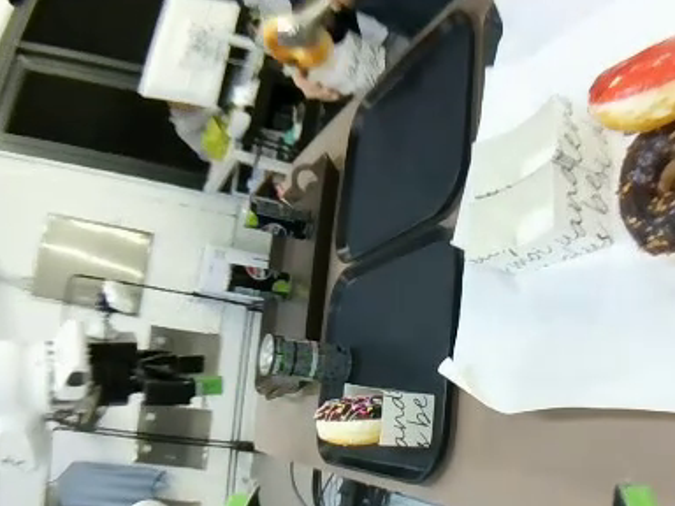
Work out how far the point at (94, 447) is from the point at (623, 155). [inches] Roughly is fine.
138 inches

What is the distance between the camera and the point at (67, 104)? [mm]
3206 millimetres

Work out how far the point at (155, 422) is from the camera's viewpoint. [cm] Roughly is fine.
352 centimetres

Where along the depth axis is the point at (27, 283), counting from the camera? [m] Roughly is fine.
3.14 metres

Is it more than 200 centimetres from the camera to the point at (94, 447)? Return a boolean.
true

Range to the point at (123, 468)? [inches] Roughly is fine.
131 inches

